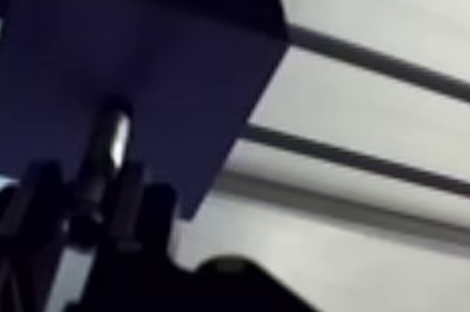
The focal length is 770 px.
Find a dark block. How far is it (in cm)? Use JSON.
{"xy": [143, 21], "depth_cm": 19.7}
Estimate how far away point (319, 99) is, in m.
0.308
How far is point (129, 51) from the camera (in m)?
0.202
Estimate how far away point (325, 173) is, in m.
0.337
